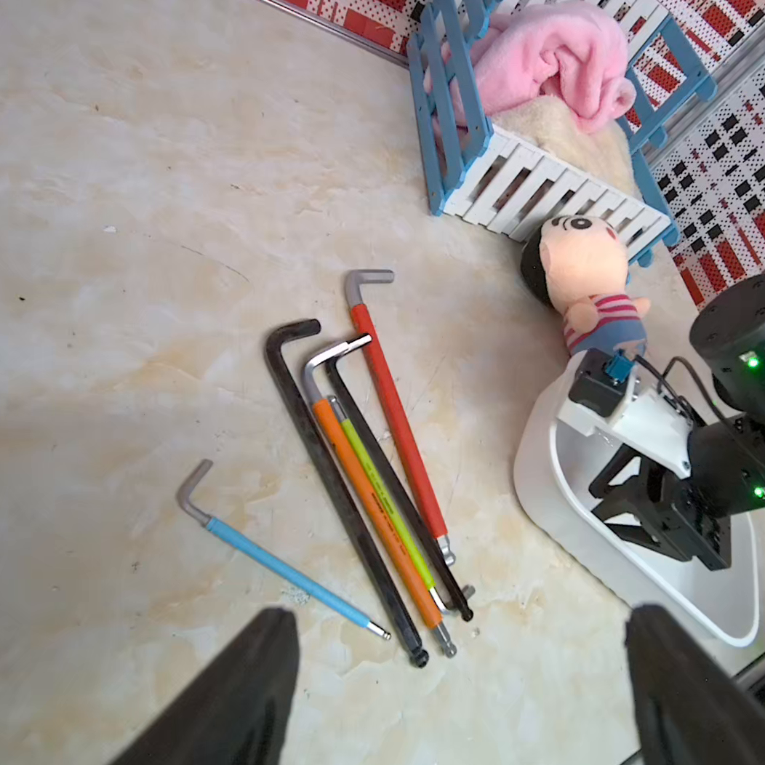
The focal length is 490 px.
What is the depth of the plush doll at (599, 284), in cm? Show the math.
Real span ≈ 8.2 cm
Edges: (556, 310), (628, 267)
Apparent span = sqrt((628 - 556)^2 + (310 - 267)^2) = 84 px
Depth = focal length * real span / apparent span = 490 * 8.2 / 84 = 47.8 cm
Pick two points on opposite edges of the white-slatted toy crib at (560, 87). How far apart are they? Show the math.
Real span ≈ 35.4 cm
Edges: (407, 47), (670, 116)
Apparent span = sqrt((670 - 407)^2 + (116 - 47)^2) = 272 px
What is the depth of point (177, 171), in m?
0.368
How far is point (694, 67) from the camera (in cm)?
63.5
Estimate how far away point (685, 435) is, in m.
0.339
